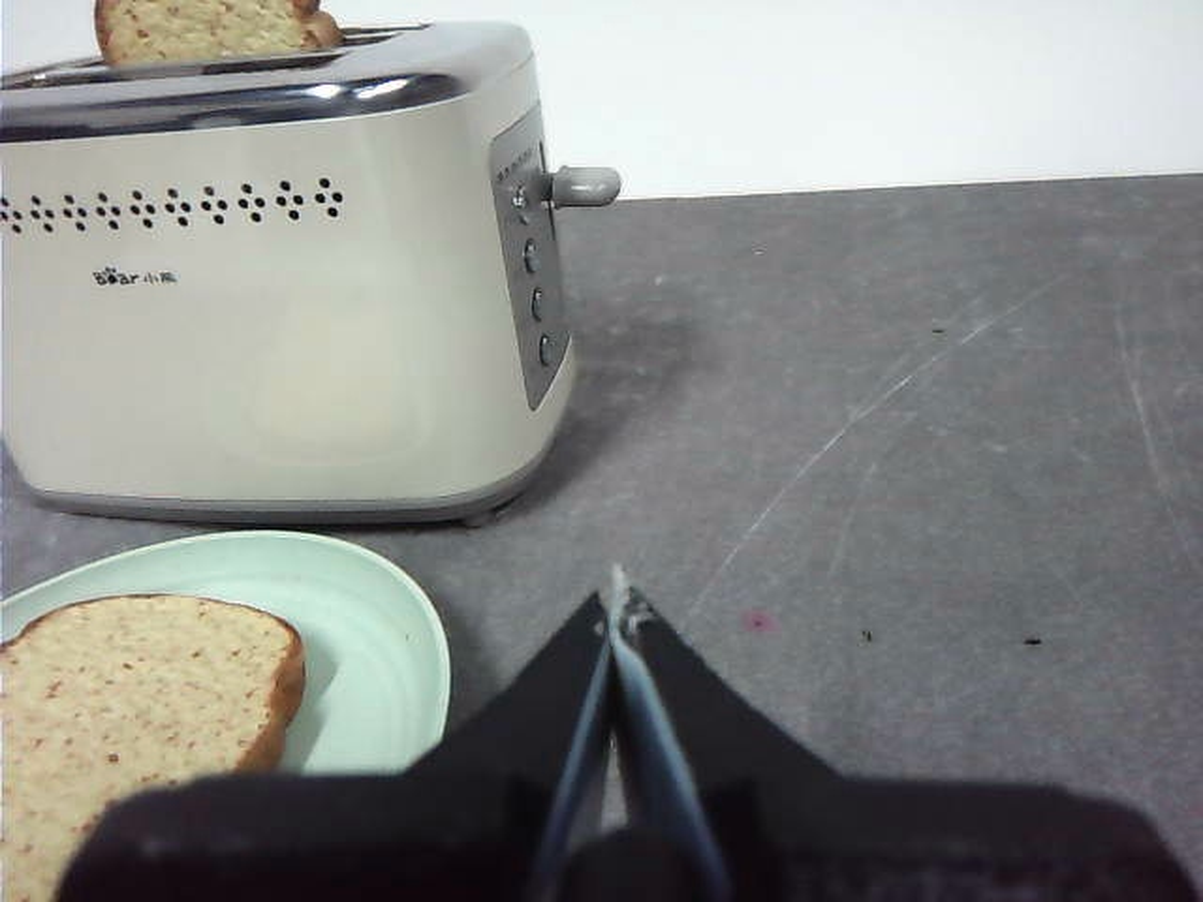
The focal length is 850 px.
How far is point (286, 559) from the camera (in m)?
0.33
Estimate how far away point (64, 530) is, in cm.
38.6
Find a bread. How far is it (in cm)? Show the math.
Position in the image: (202, 29)
Opposite edges: (96, 32), (339, 32)
Span in pixels = 339 - 96 = 243 px
Real span ≈ 10.1 cm
Depth = focal length · real span / span in pixels = 850 · 10.1 / 243 = 35.3 cm
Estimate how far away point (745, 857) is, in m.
0.06
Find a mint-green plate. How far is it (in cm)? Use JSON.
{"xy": [378, 671], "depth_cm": 29.1}
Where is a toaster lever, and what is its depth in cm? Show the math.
Position in the image: (578, 186)
Opposite edges: (551, 186), (619, 186)
Span in pixels = 619 - 551 = 68 px
Real span ≈ 3.0 cm
Depth = focal length · real span / span in pixels = 850 · 3.0 / 68 = 37.5 cm
